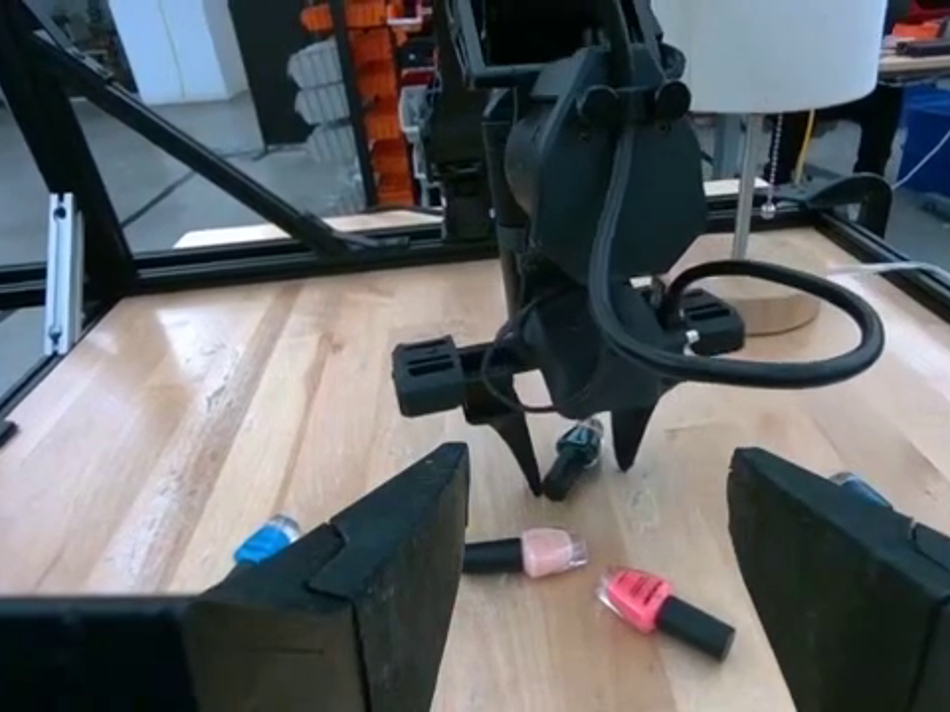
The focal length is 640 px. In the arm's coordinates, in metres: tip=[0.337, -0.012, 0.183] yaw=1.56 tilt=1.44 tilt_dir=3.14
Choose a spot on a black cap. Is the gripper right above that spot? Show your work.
Black cap: at (683, 622)
Going straight down, the gripper lands: below the picture
Error right in the picture ≈ 0.042 m
Error up in the picture ≈ 0.101 m
Picture right, in the arm's axes = (cos(yaw), sin(yaw)) = (cos(1.56), sin(1.56)) = (0.011, 1.000)
Picture up, in the arm's axes = (-sin(yaw), cos(yaw)) = (-1.000, 0.011)
Move = error right · picture right + error up · picture up = 0.042 · (0.011, 1.000) + 0.101 · (-1.000, 0.011) = (-0.101, 0.043) m
Target = tip + move = (0.337, -0.012) + (-0.101, 0.043) = (0.236, 0.031) m
Distance to move = √((-0.101)² + 0.043²) = 0.110 m
Lined up (within 0.02 m)? 0.110 ≥ 0.02, so no
